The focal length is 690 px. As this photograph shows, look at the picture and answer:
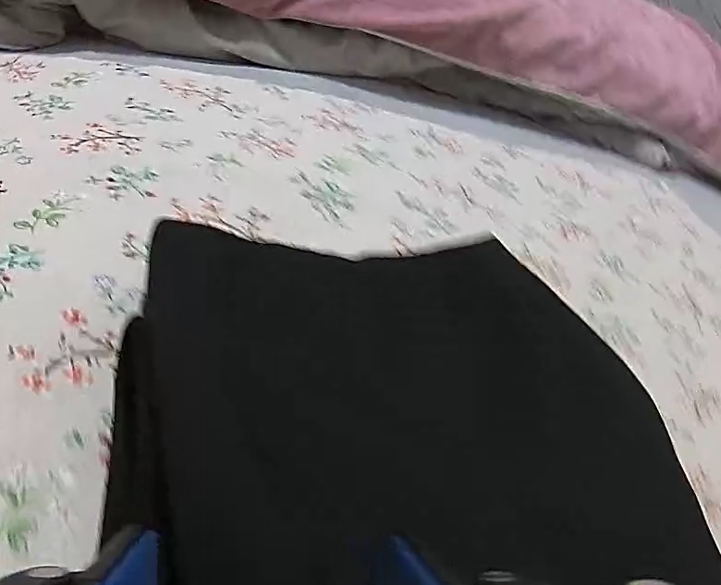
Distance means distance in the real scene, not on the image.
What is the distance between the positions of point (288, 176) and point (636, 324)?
0.264 metres

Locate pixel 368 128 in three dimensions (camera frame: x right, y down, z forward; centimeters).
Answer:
(0.9, -13.9, 57.7)

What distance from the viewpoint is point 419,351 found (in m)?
0.295

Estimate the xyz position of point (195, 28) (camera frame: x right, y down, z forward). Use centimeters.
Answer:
(-14.0, -24.1, 57.6)

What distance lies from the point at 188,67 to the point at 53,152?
20.7 cm

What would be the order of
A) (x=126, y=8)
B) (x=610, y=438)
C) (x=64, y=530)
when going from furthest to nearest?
(x=126, y=8), (x=610, y=438), (x=64, y=530)

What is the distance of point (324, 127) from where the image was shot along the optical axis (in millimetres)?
542

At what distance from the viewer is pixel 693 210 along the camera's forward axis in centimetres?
75.5

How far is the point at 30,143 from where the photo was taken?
0.388 m

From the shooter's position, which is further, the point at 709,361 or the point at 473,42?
the point at 473,42

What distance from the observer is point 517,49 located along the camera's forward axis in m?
0.699

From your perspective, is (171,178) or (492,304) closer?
(492,304)

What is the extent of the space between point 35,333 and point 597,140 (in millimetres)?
708

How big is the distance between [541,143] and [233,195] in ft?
1.421

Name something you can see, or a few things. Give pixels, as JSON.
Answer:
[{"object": "black pants", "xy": [388, 400]}]

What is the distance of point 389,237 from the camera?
1.416 feet

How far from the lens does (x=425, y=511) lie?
0.743ft

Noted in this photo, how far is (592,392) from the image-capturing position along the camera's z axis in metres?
0.306
